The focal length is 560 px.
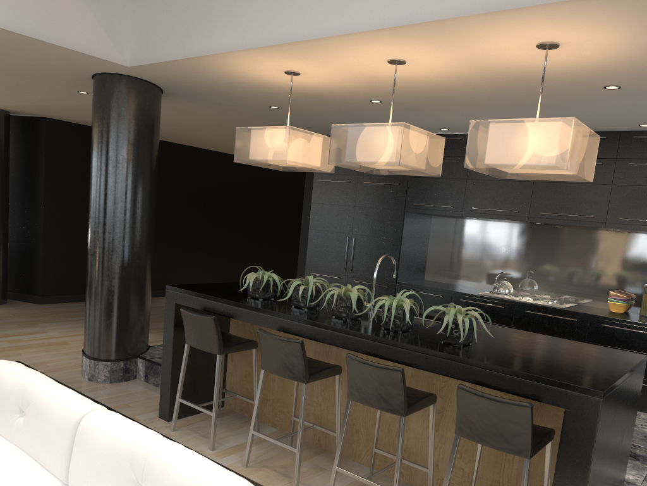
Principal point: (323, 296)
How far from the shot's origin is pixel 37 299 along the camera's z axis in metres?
8.38

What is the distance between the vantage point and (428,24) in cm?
289

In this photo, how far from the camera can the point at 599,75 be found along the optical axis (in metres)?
3.49

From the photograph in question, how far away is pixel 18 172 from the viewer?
325 inches

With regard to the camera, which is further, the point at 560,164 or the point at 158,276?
the point at 158,276

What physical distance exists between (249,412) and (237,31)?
2.87 m

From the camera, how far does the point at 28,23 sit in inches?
152

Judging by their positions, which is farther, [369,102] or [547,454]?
[369,102]

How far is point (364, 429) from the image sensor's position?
154 inches

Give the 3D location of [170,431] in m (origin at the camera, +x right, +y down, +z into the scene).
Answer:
(-1.15, 1.02, 4.20)

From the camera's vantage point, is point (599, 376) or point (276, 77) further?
point (276, 77)

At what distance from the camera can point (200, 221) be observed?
10.5 m

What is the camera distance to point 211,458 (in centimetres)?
382

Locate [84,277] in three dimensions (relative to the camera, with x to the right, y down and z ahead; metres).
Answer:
(-3.79, -0.30, 8.87)

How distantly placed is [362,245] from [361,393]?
393 centimetres

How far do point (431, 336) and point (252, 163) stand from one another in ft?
6.67

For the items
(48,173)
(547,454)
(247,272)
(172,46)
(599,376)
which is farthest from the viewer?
(247,272)

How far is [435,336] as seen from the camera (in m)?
3.30

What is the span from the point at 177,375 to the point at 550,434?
109 inches

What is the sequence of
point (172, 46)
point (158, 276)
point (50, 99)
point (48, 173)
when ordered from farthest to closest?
point (158, 276)
point (48, 173)
point (50, 99)
point (172, 46)

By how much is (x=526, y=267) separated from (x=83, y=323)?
18.6 feet

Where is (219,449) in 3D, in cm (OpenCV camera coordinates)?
(-74, 109, 397)

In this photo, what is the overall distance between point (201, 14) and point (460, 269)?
4.21m
